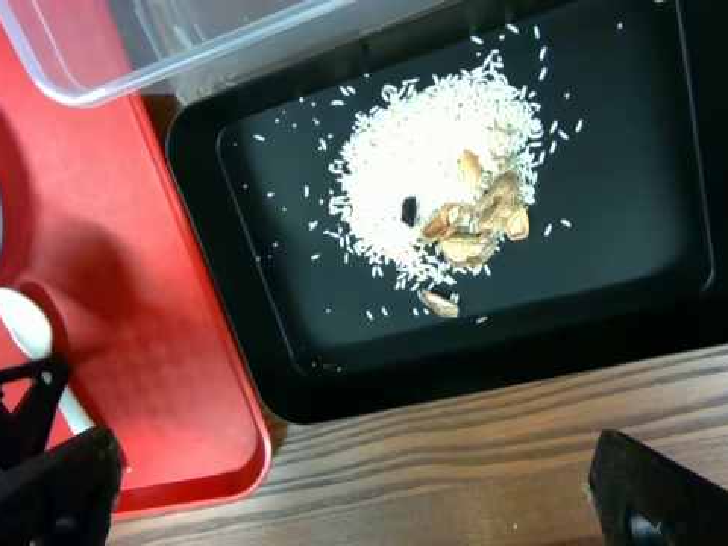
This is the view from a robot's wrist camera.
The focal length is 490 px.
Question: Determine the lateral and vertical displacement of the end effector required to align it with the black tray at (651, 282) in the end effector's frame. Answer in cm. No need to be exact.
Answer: right 16 centimetres, down 5 centimetres

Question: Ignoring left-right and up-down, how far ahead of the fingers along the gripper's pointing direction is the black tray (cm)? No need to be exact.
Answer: about 17 centimetres

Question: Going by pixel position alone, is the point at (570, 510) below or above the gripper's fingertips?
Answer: below

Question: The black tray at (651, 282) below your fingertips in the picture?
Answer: no

